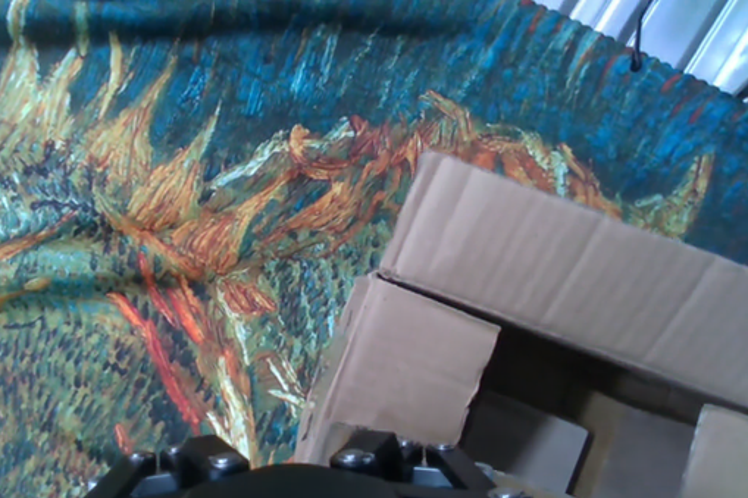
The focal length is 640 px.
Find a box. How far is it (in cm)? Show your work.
Pixel: (500, 249)
Endpoints: (571, 343), (616, 221)
Apparent span = sqrt((616 - 571)^2 + (343 - 221)^2) = 130 px
Physical span ≈ 5.3 cm
Distance = focal length * physical span / apparent span = 640 * 5.3 / 130 = 26.1 cm
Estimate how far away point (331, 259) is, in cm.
40.5
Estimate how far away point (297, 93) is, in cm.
41.1
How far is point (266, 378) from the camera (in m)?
0.402
